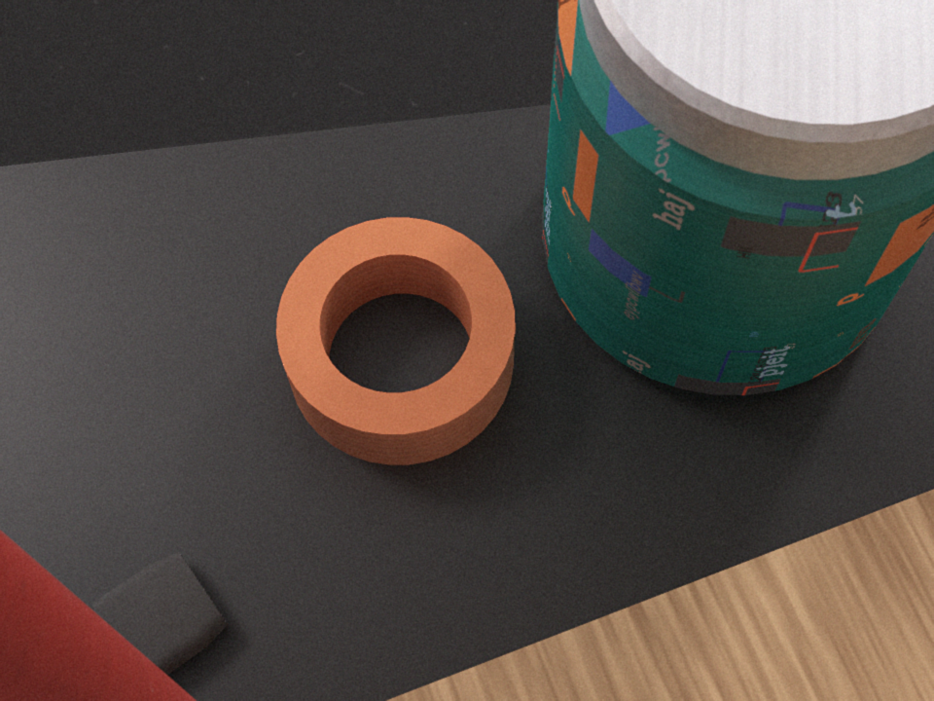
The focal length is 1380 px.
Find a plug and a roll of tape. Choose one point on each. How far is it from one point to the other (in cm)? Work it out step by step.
Plug: at (162, 612), depth ~ 27.6 cm
Roll of tape: at (377, 274), depth ~ 30.2 cm
Difference across the image ~ 8.1 cm
Depth difference = 30.2 - 27.6 = 2.6 cm
Straight-line distance = sqrt(difference across the image**2 + depth difference**2) = sqrt(8.1**2 + 2.6**2) = 8.5 cm
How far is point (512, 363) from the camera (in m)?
0.297
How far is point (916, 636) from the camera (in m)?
0.268
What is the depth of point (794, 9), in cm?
21.7
